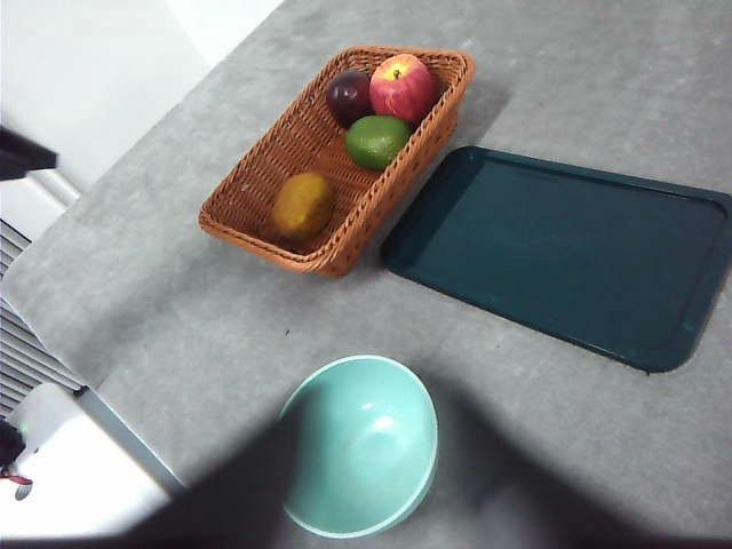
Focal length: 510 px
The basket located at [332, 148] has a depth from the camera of 607 millimetres.
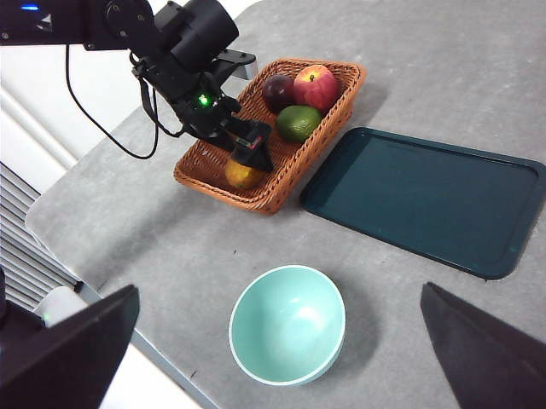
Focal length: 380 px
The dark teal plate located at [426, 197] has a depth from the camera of 469 millimetres.
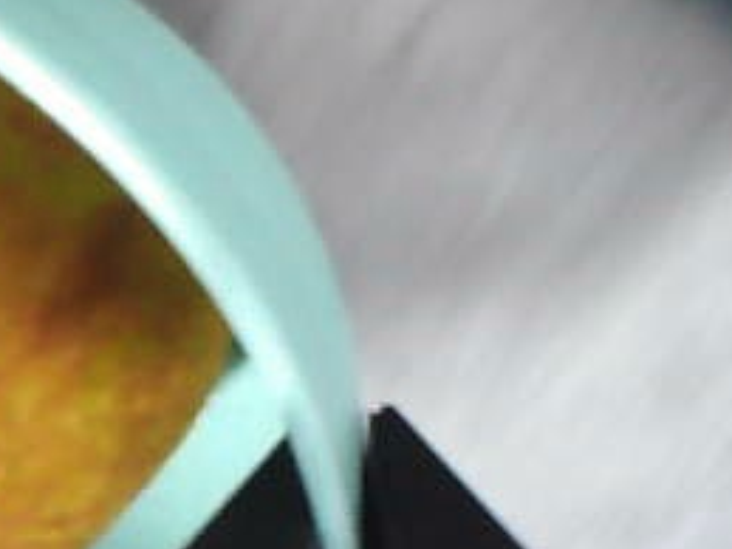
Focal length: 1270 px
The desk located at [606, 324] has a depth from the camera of 188 millimetres.
